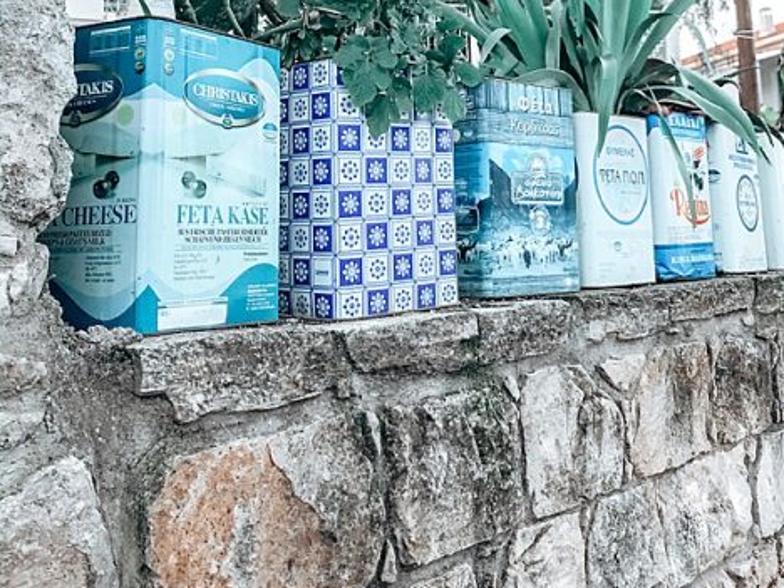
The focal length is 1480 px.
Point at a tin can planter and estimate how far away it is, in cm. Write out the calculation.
Pixel: (168, 180)
Opposite edges: (161, 330), (175, 22)
Size in the image = √((175 - 161)² + (330 - 22)²) = 308 px
Physical size ≈ 34.3 cm
Distance from the camera = focal length · physical size / size in the image = 1480 · 34.3 / 308 = 164.8 cm
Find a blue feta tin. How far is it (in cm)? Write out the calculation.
Pixel: (361, 205)
Opposite edges: (320, 61), (391, 312)
Size in the image = √((391 - 320)² + (312 - 61)²) = 261 px
Physical size ≈ 32.7 cm
Distance from the camera = focal length · physical size / size in the image = 1480 · 32.7 / 261 = 185.4 cm
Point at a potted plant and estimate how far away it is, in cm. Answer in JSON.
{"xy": [335, 77], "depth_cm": 185.6}
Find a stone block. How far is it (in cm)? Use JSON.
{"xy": [262, 535], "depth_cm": 162.5}
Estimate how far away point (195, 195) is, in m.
1.652
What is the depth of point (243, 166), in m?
1.716
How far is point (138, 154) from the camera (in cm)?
162.0
